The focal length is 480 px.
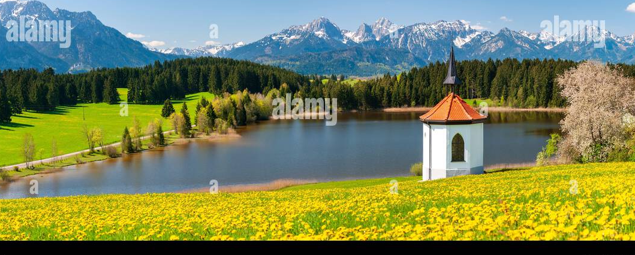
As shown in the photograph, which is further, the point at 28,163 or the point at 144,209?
the point at 28,163

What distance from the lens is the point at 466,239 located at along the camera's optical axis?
840 centimetres

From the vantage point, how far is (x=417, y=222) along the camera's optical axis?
38.8ft

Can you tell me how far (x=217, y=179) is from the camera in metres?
60.4

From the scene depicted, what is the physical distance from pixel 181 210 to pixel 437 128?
21.7 m

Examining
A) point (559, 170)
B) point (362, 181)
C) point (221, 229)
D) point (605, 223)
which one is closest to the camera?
point (605, 223)

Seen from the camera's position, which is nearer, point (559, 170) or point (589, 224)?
point (589, 224)

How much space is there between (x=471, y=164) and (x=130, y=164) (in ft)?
192

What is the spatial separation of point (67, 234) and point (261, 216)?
18.2 feet

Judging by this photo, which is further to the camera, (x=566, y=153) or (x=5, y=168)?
(x=5, y=168)

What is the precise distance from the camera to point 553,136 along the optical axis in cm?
5550

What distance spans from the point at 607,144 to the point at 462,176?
22271 mm

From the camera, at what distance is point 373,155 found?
72.2m

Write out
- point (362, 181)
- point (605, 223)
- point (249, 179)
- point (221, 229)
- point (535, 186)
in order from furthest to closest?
point (249, 179), point (362, 181), point (535, 186), point (221, 229), point (605, 223)

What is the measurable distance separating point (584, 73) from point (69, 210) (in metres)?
46.3

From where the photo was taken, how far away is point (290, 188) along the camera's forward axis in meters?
44.8

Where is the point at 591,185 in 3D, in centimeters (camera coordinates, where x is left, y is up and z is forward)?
(-1021, -219, 1801)

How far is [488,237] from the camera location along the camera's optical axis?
872 centimetres

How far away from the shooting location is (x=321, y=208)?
1686 cm

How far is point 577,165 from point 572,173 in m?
8.68

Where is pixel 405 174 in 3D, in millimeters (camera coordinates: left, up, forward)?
(-10432, -5594, 56665)

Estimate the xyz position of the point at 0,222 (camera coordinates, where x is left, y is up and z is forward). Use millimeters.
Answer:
(12811, -3862, 18810)

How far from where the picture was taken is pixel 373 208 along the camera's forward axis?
624 inches
